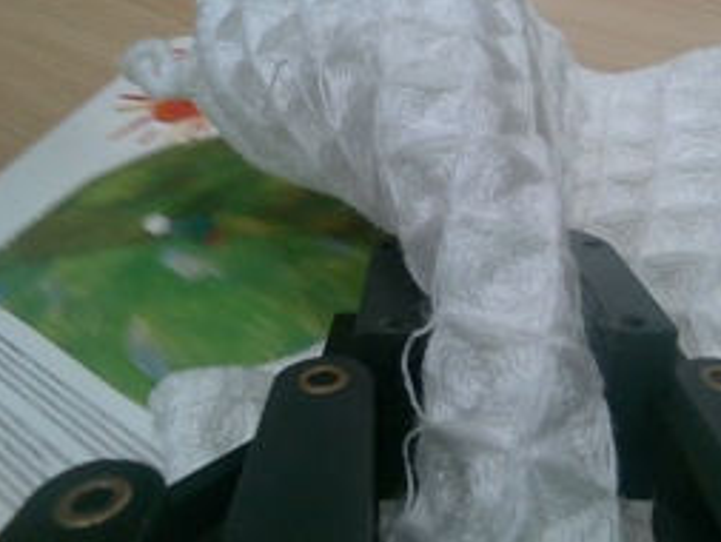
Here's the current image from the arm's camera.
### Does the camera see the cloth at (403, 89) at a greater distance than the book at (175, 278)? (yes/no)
No.

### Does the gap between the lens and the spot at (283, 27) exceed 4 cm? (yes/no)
Yes.

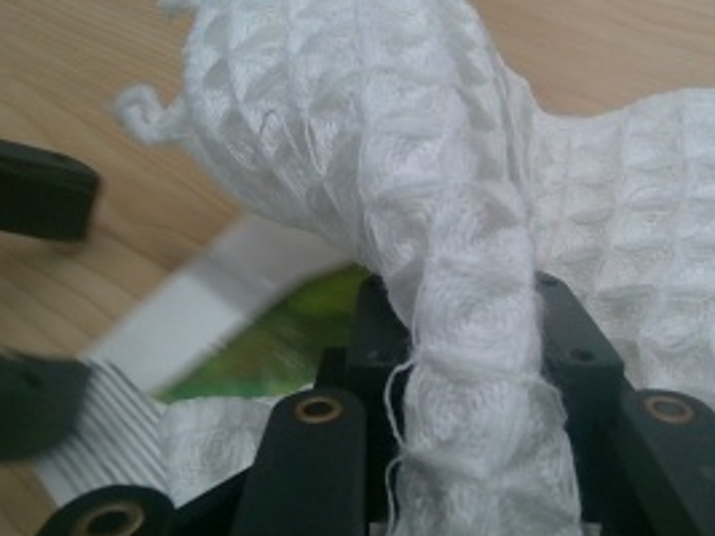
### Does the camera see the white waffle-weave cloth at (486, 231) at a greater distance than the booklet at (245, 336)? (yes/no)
No.

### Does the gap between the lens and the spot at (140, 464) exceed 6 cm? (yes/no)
Yes.

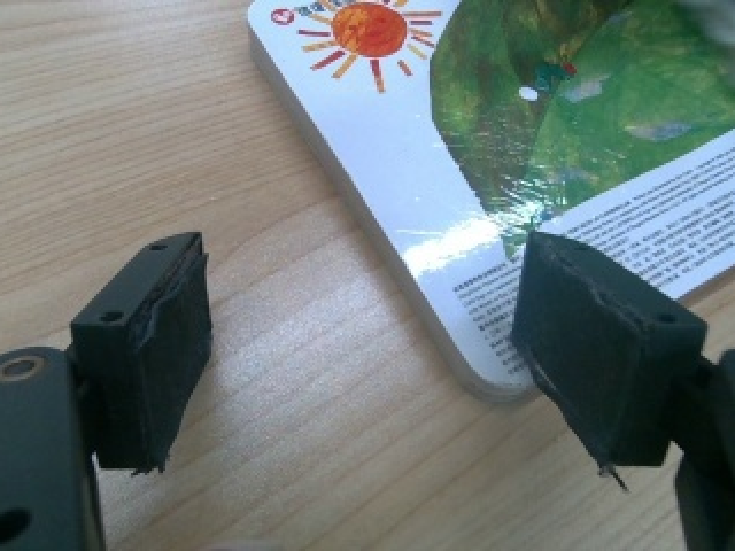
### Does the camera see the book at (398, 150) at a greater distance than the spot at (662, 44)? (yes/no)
No.

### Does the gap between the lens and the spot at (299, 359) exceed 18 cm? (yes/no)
No.

